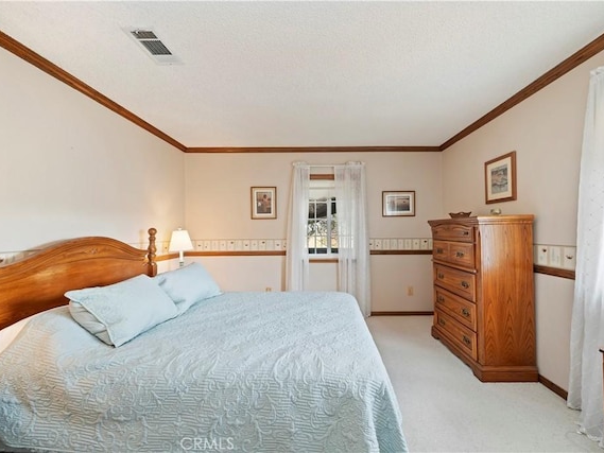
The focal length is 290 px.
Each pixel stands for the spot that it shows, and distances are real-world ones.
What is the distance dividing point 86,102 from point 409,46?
2.55m

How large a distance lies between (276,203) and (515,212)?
290 cm

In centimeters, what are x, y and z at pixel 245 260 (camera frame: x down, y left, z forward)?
(49, 81, 428)

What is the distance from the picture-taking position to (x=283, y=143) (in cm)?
401

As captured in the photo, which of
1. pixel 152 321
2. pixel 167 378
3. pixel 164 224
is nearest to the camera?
pixel 167 378

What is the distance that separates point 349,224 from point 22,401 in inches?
136

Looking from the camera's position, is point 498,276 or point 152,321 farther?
point 498,276

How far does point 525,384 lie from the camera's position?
2.28 meters

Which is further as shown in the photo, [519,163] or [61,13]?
[519,163]

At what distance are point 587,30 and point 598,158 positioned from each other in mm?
775

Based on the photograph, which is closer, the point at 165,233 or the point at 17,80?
the point at 17,80

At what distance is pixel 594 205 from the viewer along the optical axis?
172cm

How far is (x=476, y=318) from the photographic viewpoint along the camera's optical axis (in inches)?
96.6

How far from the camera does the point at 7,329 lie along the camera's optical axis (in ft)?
5.28

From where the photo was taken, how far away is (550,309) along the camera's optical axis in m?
2.20

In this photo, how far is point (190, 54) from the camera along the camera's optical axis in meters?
1.95

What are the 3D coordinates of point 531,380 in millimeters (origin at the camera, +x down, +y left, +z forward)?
(1284, -1919, 2307)

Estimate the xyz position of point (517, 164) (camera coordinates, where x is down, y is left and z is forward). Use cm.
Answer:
(-57, -199, 255)

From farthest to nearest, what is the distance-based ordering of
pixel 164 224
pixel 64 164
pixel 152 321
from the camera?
pixel 164 224, pixel 64 164, pixel 152 321

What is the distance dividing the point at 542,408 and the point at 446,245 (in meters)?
1.52

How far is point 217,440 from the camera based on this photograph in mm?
1251

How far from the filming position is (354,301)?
2.51m

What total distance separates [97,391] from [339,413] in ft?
3.49
